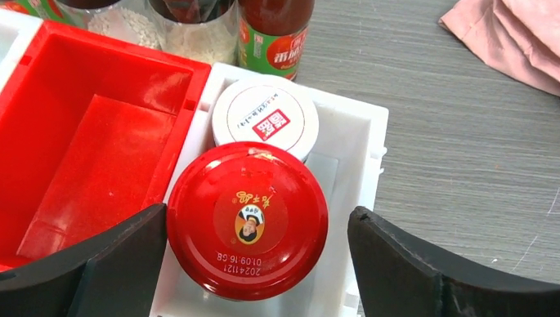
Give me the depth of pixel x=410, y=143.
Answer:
~31.8 centimeters
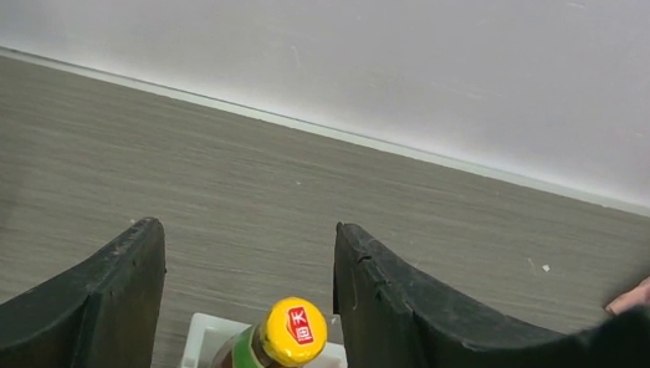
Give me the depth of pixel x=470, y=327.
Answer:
~7.9 centimeters
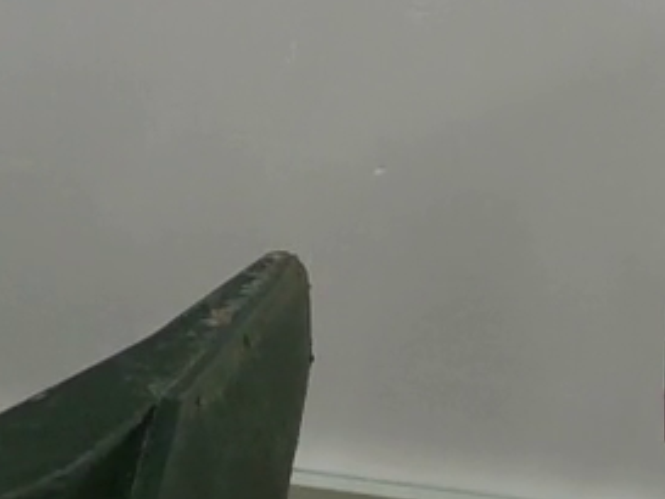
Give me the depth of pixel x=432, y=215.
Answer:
~64.1 centimeters
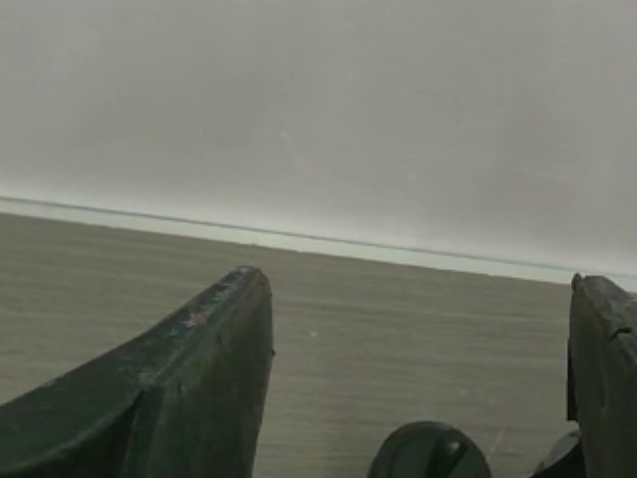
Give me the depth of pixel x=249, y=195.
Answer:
~63.8 centimeters
